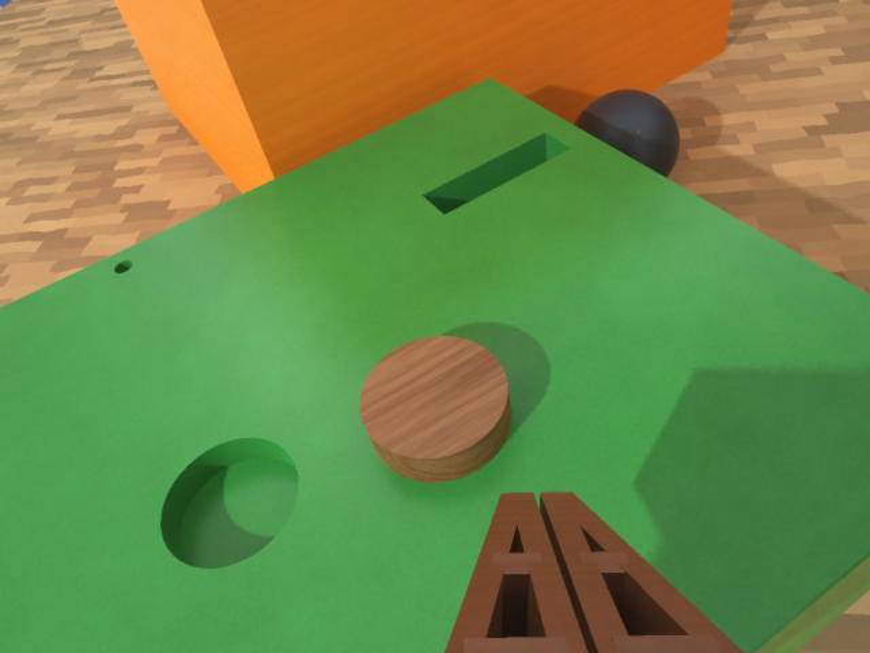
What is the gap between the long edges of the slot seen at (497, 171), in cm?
1.3

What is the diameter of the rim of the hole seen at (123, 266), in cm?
0.6

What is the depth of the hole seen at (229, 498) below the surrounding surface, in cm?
0.9

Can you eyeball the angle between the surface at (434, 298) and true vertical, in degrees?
90

